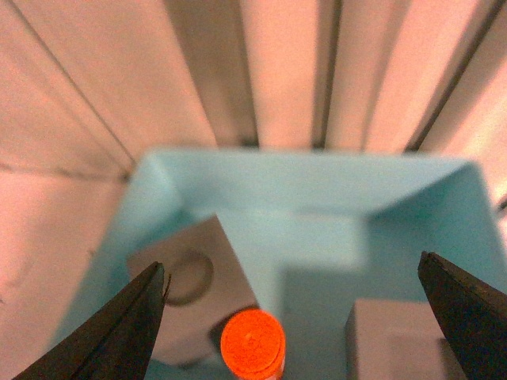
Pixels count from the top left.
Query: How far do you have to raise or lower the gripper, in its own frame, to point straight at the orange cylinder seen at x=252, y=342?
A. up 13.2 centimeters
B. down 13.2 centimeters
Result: B.
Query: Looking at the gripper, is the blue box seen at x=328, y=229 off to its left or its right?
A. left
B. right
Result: B.
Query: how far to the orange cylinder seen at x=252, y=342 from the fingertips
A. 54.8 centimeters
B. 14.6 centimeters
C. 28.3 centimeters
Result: B.
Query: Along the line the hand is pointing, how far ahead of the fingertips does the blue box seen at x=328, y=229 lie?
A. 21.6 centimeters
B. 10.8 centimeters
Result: A.
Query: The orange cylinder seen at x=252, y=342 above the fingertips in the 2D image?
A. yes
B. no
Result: B.
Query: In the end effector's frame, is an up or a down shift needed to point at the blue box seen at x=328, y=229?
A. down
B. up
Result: A.
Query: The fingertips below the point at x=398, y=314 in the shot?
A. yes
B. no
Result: B.
